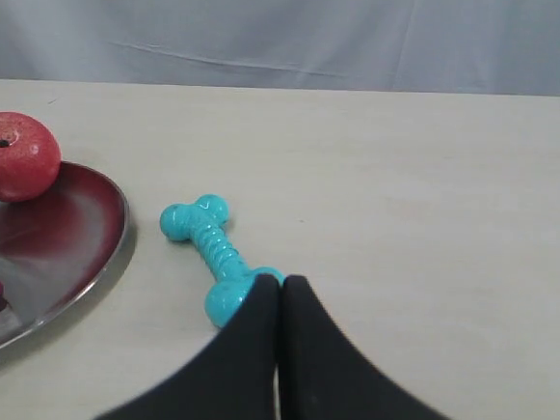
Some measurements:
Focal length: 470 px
From where the picture was taken, pixel x=110, y=326 is about 33.9 cm away.
The depth gap between pixel x=422, y=303 and the farther pixel x=335, y=121 is 23.8 cm.
From where the picture was taken, pixel x=434, y=298 is about 35.9 cm away.
Between pixel x=266, y=309 and pixel x=523, y=295, the greater distance from the camera belongs to pixel x=523, y=295.
The segment joining pixel x=434, y=298 and pixel x=335, y=121 has a length of 29.7 cm.
Pixel x=311, y=26 lies at roughly 92.1 cm from the camera.
